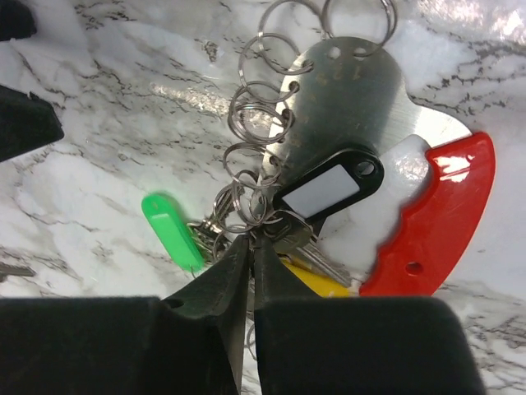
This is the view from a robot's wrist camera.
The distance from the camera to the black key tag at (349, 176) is 12 cm.
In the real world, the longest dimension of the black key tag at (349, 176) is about 4 cm.
